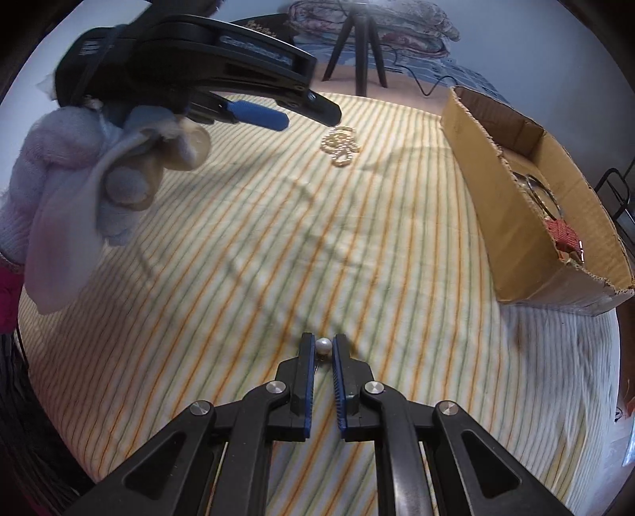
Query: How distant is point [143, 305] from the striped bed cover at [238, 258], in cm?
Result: approx. 7.3 centimeters
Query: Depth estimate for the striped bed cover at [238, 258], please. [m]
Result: approx. 0.144 meters
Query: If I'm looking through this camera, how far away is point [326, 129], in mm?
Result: approx. 220 millimeters
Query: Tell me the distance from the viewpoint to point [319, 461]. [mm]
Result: approx. 92 millimeters
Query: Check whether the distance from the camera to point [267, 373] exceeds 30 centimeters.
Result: no
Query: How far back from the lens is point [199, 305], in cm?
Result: approx. 13.0 centimeters
